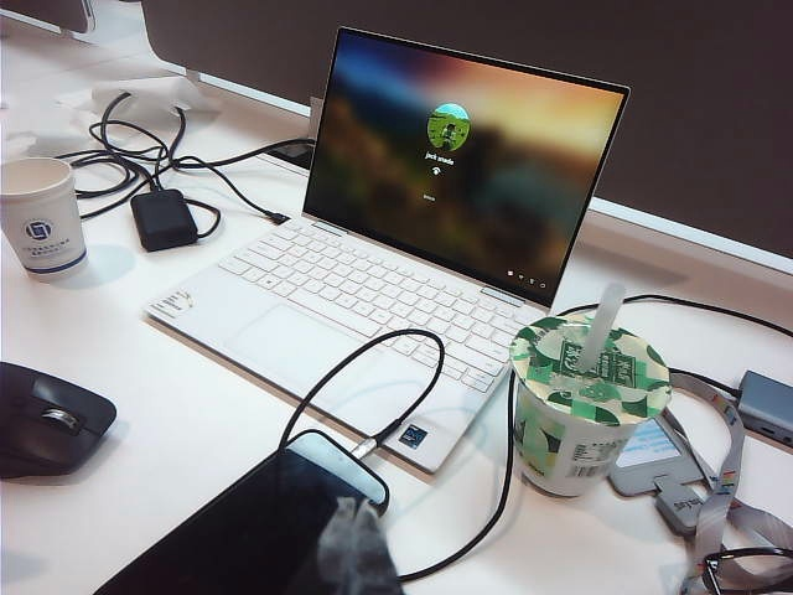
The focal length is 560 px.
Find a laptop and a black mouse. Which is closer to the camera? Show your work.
Laptop: pixel (455, 167), depth ~ 53.6 cm
Black mouse: pixel (53, 420), depth ~ 35.8 cm
Depths: 35.8 < 53.6
Closer to the camera: black mouse
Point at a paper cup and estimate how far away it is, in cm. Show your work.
Location: (576, 418)
Endpoints: (515, 407), (668, 401)
Apparent span = sqrt((668 - 515)**2 + (407 - 401)**2) = 153 px
Actual span ~ 8.5 cm
Depth = focal length * actual span / apparent span = 560 * 8.5 / 153 = 31.1 cm
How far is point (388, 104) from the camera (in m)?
0.558
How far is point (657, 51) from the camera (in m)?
0.549
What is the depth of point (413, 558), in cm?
33.0
